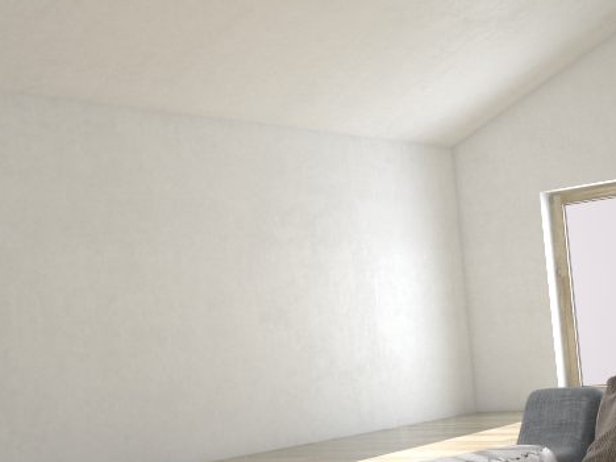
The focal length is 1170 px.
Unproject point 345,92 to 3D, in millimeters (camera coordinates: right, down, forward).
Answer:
(328, -1193, 10128)

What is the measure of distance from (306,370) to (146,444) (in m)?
1.88

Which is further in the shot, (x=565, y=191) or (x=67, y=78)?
(x=565, y=191)

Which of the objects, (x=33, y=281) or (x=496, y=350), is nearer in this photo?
(x=33, y=281)

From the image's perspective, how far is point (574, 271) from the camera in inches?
454

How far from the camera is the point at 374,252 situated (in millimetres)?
11050

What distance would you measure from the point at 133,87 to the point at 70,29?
105 centimetres

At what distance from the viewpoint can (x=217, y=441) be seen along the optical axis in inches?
364

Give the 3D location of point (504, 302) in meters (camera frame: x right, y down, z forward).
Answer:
(2.00, 0.72, 11.80)

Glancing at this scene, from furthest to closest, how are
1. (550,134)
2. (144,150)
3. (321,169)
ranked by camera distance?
1. (550,134)
2. (321,169)
3. (144,150)

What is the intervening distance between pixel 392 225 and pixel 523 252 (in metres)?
1.41

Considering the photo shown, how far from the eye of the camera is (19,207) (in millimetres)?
8141

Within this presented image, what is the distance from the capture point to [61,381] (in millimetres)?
8216

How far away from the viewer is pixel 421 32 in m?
9.61

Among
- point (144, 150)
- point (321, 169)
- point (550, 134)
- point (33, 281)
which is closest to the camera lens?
point (33, 281)

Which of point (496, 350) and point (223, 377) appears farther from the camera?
point (496, 350)

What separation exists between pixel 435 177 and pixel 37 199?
4891mm

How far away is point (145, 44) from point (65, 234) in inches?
57.9

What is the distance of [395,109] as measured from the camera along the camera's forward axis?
10842 millimetres

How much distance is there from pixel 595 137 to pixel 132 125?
15.2 feet

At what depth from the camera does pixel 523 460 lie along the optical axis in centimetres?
274

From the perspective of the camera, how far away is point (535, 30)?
10.4 m

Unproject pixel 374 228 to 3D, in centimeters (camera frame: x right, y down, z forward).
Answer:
(63, -2, 1109)
